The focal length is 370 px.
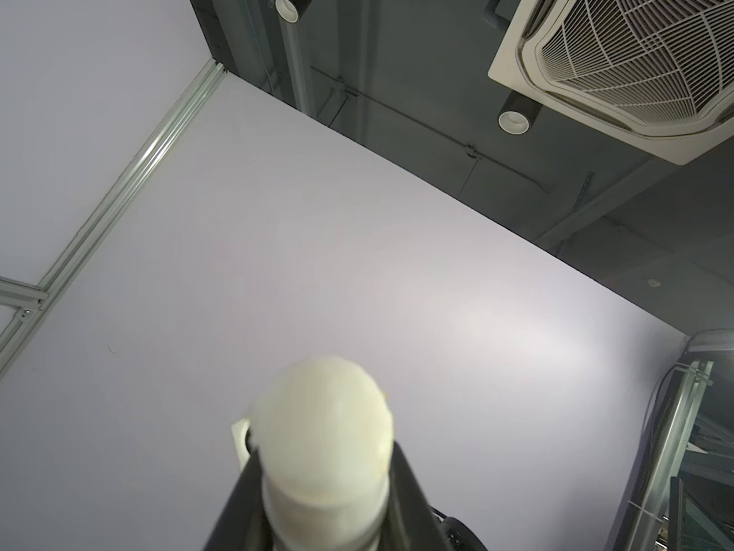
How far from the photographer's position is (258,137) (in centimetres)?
73.8

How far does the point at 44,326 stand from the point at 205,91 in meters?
0.530

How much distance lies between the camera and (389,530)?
0.252ft

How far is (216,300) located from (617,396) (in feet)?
2.315

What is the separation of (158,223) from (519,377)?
0.711 meters

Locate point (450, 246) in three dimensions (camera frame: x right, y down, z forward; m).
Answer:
(0.151, -0.054, 0.715)

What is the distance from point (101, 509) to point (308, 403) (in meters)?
0.749

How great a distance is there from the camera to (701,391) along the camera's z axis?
0.673 meters

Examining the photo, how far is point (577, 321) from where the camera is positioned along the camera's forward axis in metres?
0.702

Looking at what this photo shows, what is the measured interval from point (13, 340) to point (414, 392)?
71.5 centimetres

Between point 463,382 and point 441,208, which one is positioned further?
point 441,208

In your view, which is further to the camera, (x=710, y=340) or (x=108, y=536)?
(x=710, y=340)

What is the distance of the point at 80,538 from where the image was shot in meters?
0.581

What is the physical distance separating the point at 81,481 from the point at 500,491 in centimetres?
68.4

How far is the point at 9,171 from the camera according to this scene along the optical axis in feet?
1.584

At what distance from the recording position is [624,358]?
2.281ft

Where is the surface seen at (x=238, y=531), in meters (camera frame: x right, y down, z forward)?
(-0.023, 0.042, 0.067)

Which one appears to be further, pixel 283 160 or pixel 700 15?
pixel 700 15

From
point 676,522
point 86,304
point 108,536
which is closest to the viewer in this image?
point 676,522

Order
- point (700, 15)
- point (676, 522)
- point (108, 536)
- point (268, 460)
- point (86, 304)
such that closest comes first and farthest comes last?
point (268, 460) < point (676, 522) < point (108, 536) < point (86, 304) < point (700, 15)

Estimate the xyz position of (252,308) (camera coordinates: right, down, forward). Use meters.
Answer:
(-0.212, 0.055, 0.670)

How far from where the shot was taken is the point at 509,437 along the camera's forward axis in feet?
2.154

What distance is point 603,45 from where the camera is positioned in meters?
1.511
